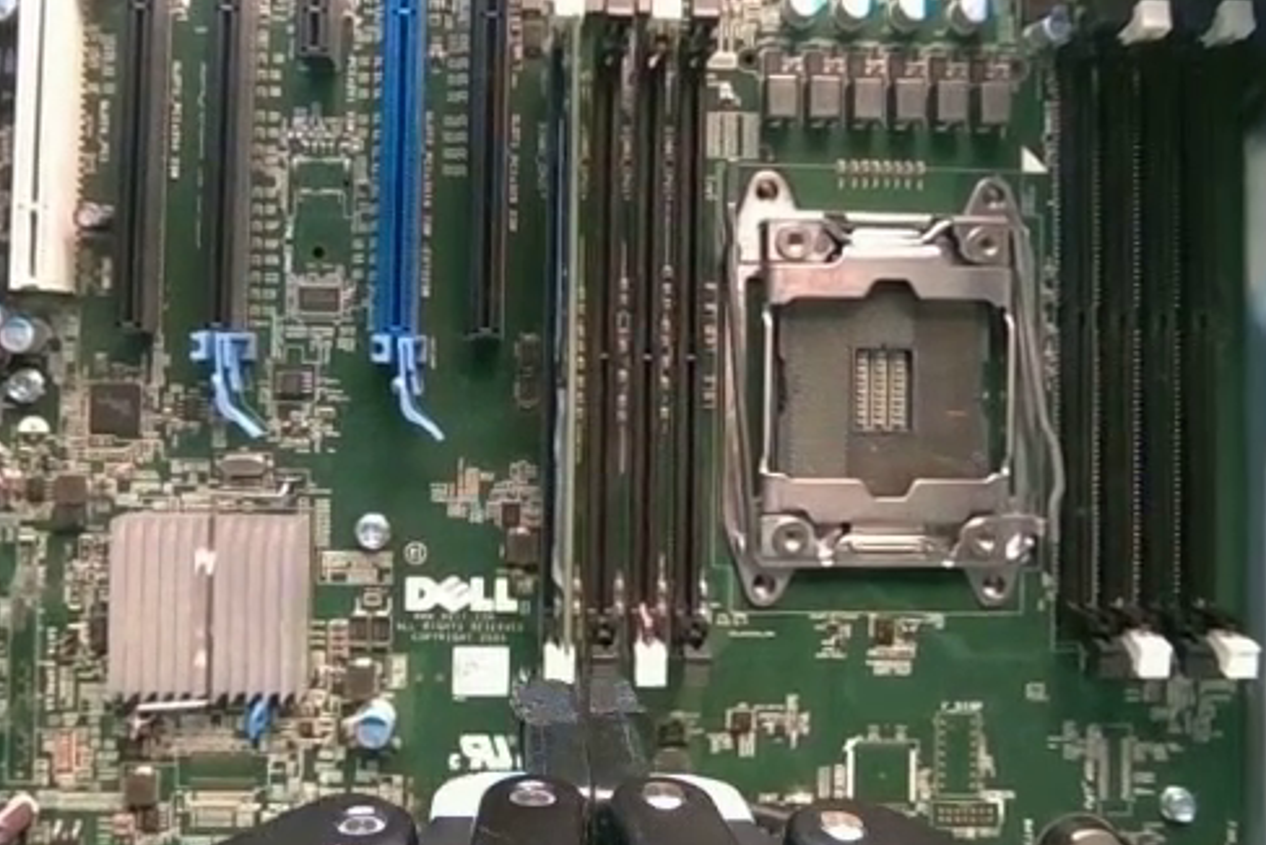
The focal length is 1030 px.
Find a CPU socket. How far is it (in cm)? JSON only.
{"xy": [885, 422], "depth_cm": 24.8}
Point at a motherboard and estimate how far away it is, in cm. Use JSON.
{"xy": [620, 230], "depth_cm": 24.8}
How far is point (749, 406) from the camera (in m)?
0.247
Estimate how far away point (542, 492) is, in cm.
24.7
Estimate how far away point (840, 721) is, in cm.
24.7
